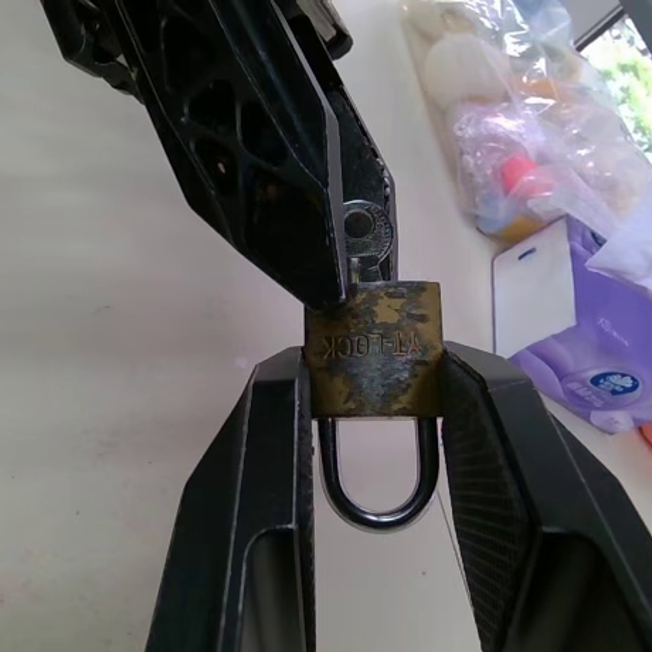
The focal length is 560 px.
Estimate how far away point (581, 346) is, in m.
0.343
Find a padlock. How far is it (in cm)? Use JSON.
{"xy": [373, 350], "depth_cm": 9.5}
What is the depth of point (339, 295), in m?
0.093
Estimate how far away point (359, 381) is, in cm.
9.4
